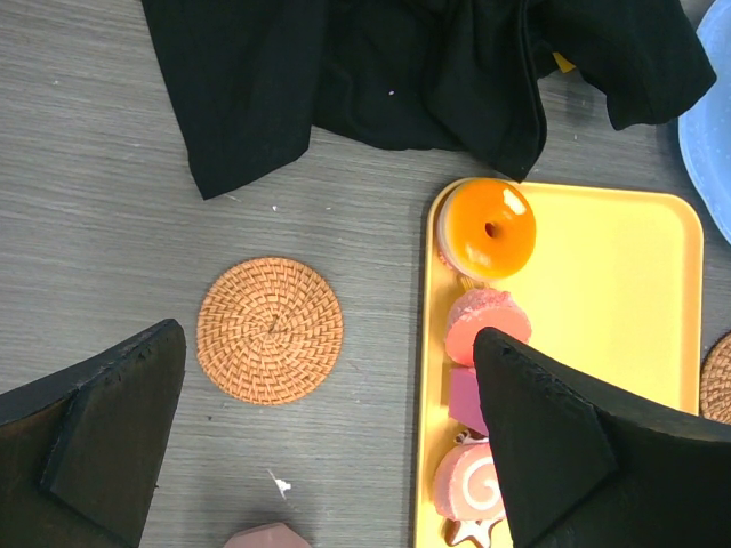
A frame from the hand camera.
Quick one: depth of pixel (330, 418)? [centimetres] 33.8
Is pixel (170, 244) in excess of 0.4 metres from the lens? Nope.
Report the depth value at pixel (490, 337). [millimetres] 135
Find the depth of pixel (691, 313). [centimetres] 39.5
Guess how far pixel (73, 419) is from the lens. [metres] 0.083
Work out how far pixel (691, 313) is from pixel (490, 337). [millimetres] 339
